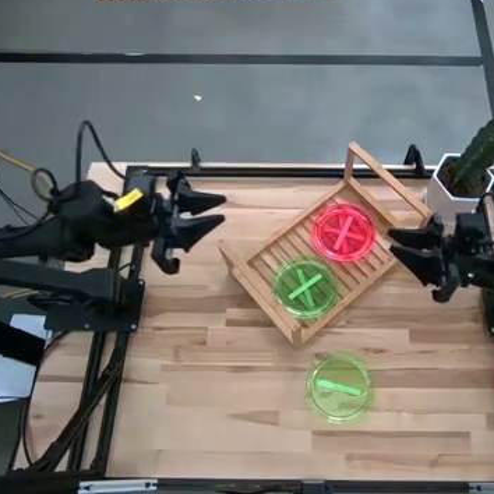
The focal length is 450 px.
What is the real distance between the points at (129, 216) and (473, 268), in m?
0.539
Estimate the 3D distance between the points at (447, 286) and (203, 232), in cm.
36.9
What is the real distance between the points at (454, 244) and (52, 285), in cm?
74.0
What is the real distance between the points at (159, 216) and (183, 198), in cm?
5.0
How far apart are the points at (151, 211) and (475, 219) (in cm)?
48.2
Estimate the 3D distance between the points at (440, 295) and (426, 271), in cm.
5.5
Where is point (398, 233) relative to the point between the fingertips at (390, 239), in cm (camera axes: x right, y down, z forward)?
1.7, -0.9, 1.8
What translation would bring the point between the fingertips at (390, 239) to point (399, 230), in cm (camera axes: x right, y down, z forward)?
1.9, -1.4, 1.6
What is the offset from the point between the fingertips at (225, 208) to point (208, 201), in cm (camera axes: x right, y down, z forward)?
-2.9, -1.2, 1.5
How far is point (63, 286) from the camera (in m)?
0.864
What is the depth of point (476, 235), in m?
0.657
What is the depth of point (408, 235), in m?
0.734
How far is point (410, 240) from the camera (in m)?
0.741
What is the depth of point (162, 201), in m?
0.683
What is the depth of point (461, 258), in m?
0.689
